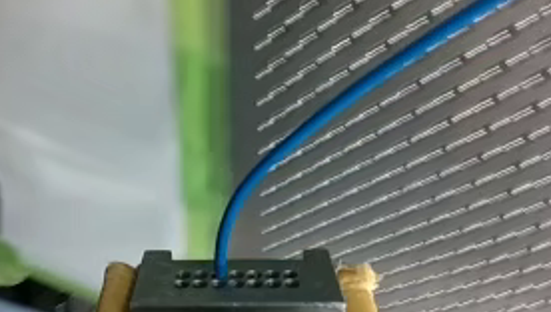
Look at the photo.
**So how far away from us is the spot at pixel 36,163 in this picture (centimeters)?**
Approx. 57.6 centimeters

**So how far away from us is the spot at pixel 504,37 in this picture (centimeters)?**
Approx. 31.5 centimeters

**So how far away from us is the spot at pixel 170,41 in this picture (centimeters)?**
Approx. 40.3 centimeters

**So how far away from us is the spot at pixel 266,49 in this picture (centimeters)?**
Approx. 37.3 centimeters

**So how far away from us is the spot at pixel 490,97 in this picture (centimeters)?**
Approx. 33.8 centimeters

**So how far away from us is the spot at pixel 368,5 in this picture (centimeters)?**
Approx. 33.2 centimeters

